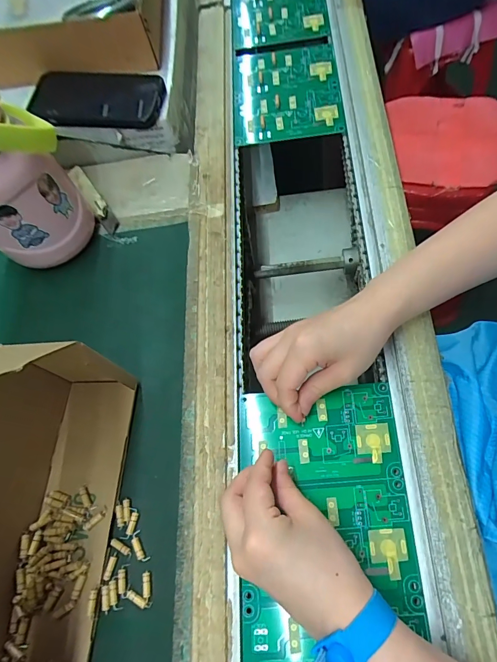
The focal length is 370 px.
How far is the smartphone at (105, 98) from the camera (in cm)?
41.6
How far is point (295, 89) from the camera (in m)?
0.466
